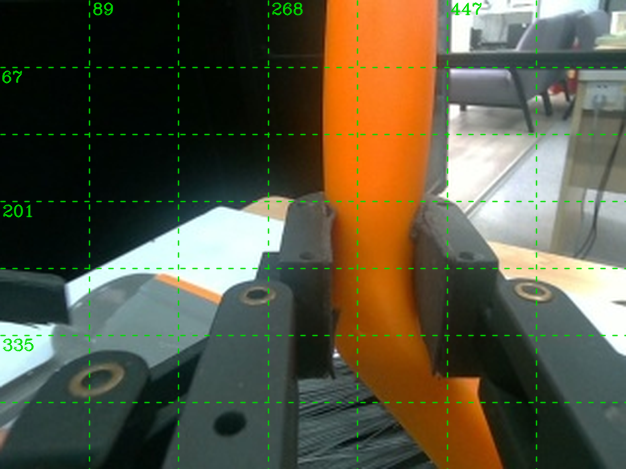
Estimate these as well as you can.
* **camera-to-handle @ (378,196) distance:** 9.1 centimetres
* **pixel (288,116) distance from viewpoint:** 151.2 centimetres
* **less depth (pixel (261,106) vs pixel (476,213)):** Pixel (261,106)
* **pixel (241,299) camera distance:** 7.1 centimetres
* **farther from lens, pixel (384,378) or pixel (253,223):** Pixel (253,223)
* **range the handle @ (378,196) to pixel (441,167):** 210.3 centimetres
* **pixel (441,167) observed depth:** 207.3 centimetres
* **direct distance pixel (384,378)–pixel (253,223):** 51.8 centimetres
